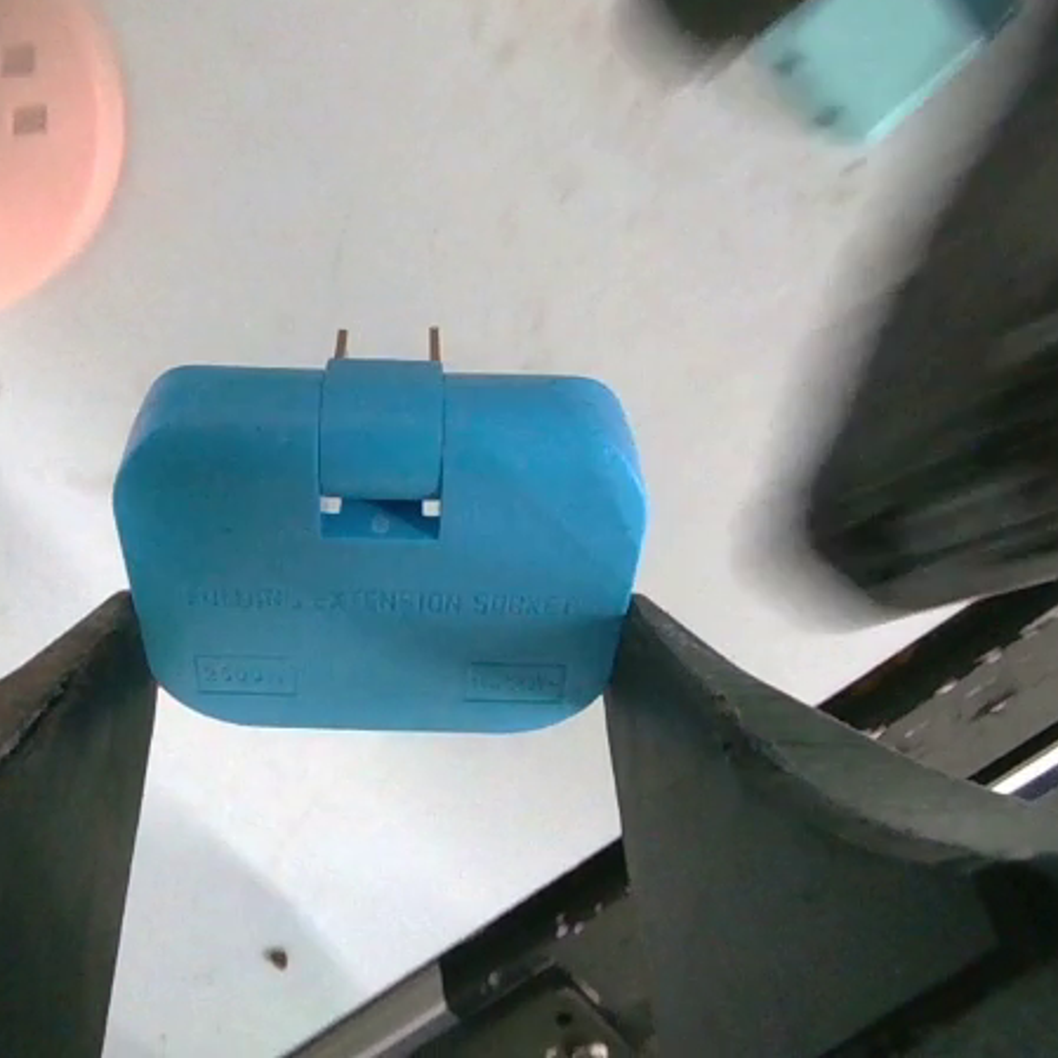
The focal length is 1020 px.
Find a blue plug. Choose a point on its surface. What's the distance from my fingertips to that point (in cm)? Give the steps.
Where the fingertips would meet: pixel (386, 615), depth ~ 14.9 cm
Blue plug: pixel (378, 510), depth ~ 12.4 cm
Forward = object depth - fingertip depth = 12.4 - 14.9 = -2.5 cm
Right of the fingertips ~ -0.1 cm
Down from the fingertips ~ -1.6 cm
Straight-line distance = sqrt(forward**2 + right**2 + down**2) = sqrt((-2.5)**2 + (-0.1)**2 + (-1.6)**2) = 3.0 cm
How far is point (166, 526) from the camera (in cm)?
12.1
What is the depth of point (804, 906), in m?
0.073
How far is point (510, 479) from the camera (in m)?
0.117
